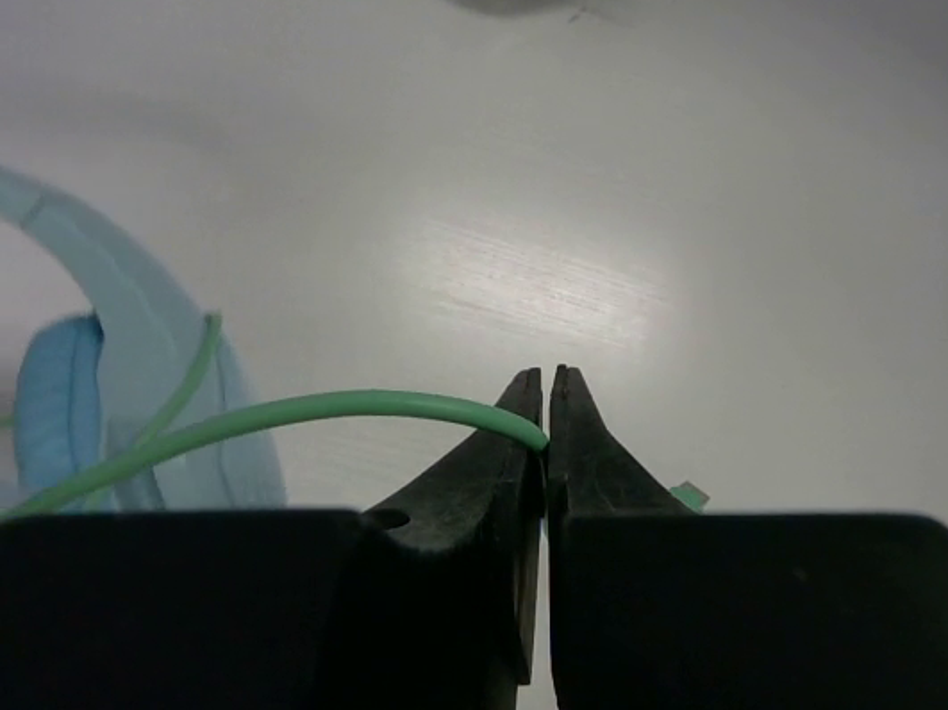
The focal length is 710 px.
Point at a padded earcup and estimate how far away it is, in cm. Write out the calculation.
Position in the image: (58, 386)
Opposite edges: (15, 403), (99, 404)
Apparent size = sqrt((99 - 15)^2 + (404 - 403)^2) = 84 px
Actual size ≈ 2.2 cm
Depth = focal length * actual size / apparent size = 710 * 2.2 / 84 = 18.6 cm
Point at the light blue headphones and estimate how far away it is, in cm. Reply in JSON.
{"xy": [100, 371], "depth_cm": 19.5}
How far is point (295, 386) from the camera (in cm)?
40.6
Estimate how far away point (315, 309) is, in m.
0.417
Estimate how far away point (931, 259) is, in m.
0.563
